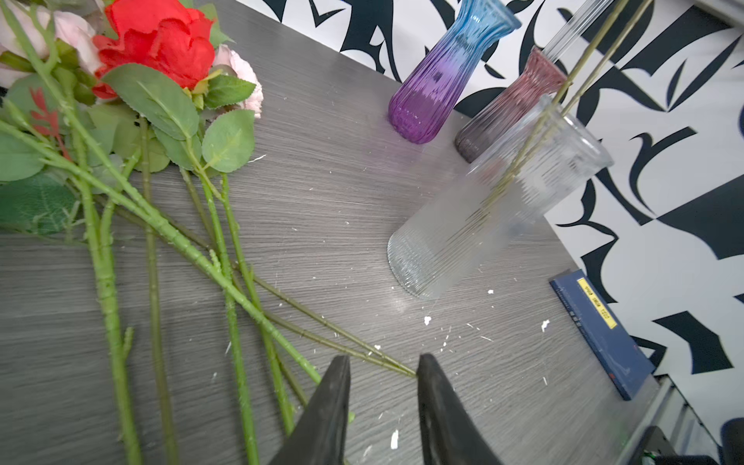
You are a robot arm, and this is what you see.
1. In a horizontally flipped copy of this photo, which side would the vase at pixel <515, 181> be on compared with the red rose at pixel <161, 30>, left or right?
left
2. If the red rose at pixel <161, 30> were nudged away from the picture's centre line, which way would it travel, right or left?
left
3. Suppose the left side of the image were blacked out. Would the vase be hidden?
no
